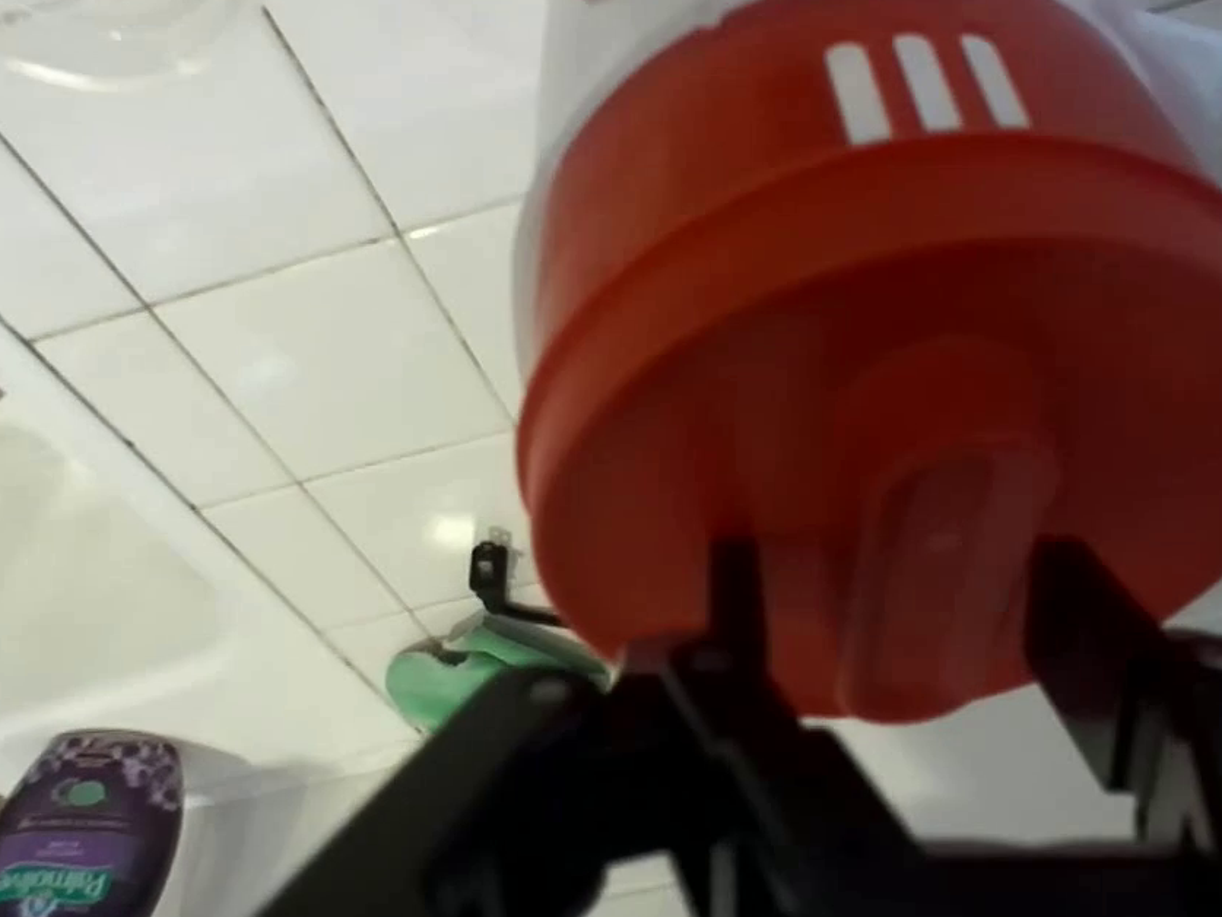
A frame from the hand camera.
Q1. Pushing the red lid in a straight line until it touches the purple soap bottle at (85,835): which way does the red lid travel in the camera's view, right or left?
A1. left

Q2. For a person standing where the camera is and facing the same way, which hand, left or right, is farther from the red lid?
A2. left

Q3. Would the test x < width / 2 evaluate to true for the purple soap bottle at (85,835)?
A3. yes

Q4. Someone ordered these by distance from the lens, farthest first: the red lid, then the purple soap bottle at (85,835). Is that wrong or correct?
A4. wrong

